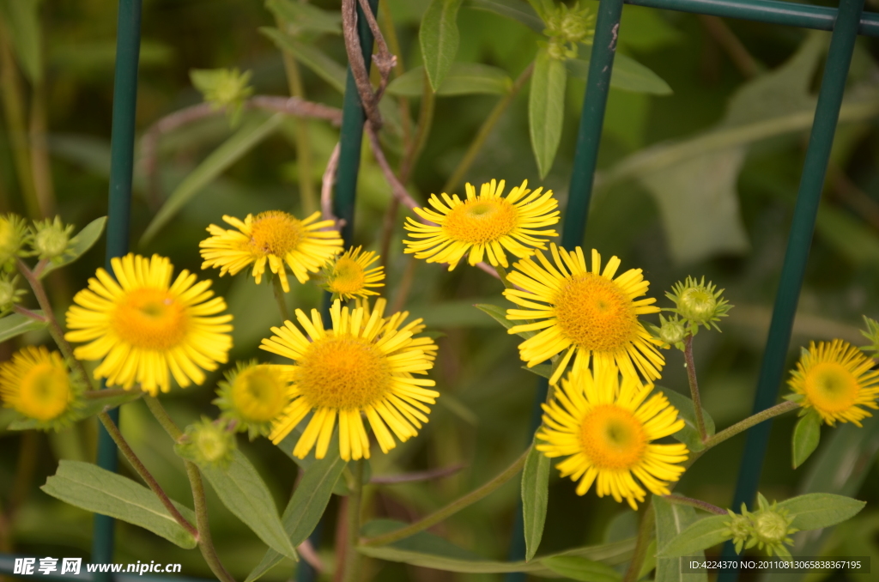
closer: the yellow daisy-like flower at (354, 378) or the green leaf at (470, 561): the yellow daisy-like flower
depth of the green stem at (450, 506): 21 centimeters
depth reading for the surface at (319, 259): 20 centimeters
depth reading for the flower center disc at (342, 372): 20 centimeters
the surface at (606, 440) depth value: 19 centimeters
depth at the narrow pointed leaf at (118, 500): 21 centimeters
